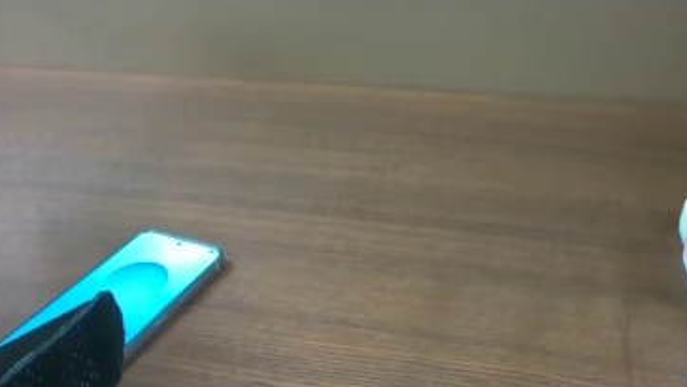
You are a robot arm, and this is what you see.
(1) With respect to the gripper, is the phone located on the left or on the right?
Solution: It's left for the phone.
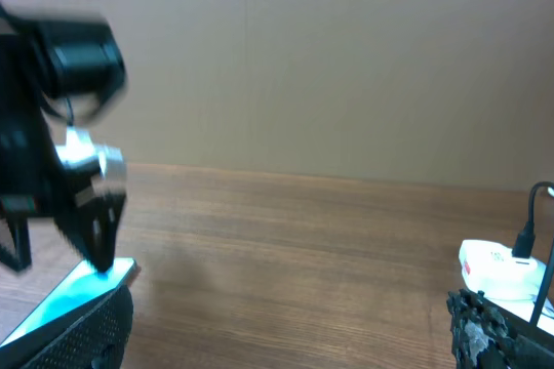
(2) With respect to the gripper, is the phone located on the left or on the right?
Solution: It's left for the phone.
